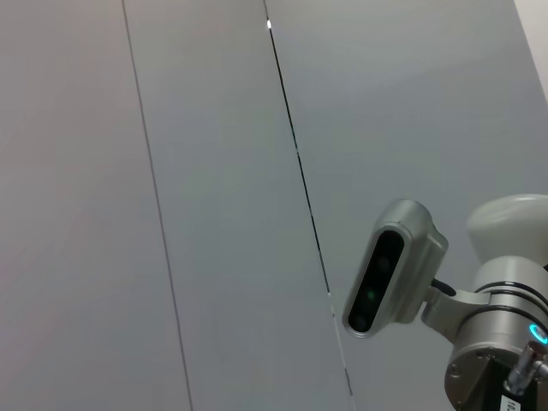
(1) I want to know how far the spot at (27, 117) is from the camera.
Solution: 44.1 cm.
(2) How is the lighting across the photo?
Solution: The lighting is soft and fairly even, with no harsh shadows.
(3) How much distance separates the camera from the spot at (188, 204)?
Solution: 61.7 cm.
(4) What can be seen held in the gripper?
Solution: Nothing visible
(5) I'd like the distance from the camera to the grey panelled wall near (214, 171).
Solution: 68.5 cm.
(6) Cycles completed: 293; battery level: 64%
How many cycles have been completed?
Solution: 293 cycles
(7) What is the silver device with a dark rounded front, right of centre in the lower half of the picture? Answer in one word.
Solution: Camera
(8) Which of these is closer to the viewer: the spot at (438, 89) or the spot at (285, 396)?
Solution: The spot at (285, 396).
